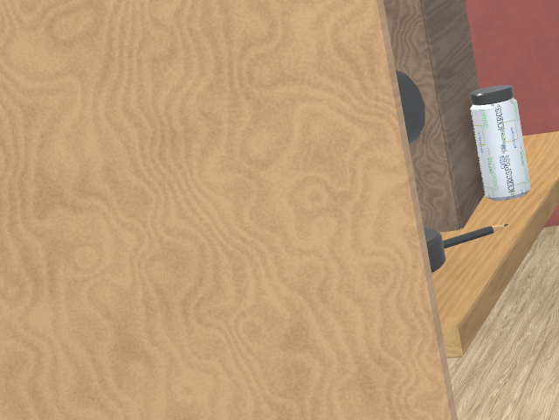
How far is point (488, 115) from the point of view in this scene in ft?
6.166

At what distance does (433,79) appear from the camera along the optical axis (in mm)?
1758

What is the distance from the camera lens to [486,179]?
191.0 cm

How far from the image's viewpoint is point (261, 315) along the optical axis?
134.0 centimetres

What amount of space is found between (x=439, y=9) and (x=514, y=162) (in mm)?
223

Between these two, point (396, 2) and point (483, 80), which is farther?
point (483, 80)

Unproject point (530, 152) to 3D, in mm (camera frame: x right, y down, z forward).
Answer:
(374, -85, 2190)

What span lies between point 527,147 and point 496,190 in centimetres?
35.5

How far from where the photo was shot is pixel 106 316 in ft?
4.573

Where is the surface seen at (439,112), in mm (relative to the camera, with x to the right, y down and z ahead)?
(192, -117, 1768)

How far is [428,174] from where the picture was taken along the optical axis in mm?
1787

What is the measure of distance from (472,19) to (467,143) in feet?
9.484

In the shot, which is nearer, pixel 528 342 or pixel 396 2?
pixel 396 2

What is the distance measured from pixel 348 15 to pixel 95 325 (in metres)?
0.392

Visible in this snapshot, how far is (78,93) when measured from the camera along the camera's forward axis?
1.345 m

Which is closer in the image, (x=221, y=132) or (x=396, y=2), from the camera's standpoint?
(x=221, y=132)

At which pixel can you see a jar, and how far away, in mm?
(500, 143), 1884 mm

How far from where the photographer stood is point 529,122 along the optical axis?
186.92 inches
